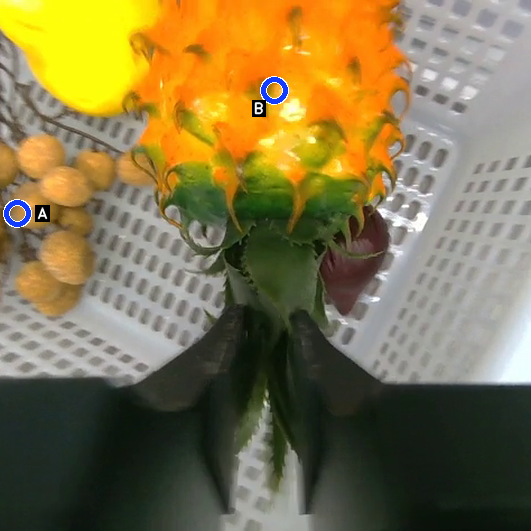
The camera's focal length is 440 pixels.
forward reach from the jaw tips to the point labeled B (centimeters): 2.3
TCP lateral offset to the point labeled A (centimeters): 12.7 to the left
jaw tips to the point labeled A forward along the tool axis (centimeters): 7.8
